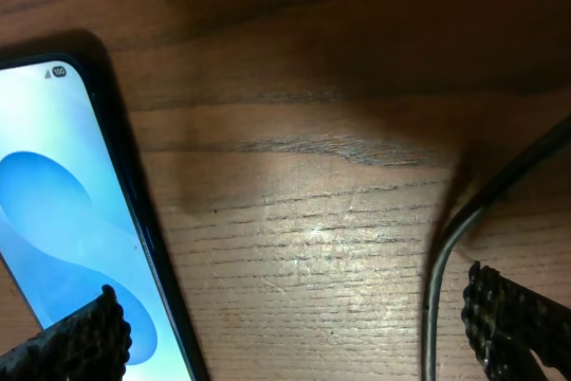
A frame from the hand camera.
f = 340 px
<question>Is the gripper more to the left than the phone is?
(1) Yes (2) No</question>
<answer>(2)</answer>
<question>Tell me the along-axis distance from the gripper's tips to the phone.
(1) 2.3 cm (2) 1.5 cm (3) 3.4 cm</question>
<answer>(3)</answer>
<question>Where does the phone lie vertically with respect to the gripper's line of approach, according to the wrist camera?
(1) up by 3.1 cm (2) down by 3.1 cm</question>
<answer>(1)</answer>
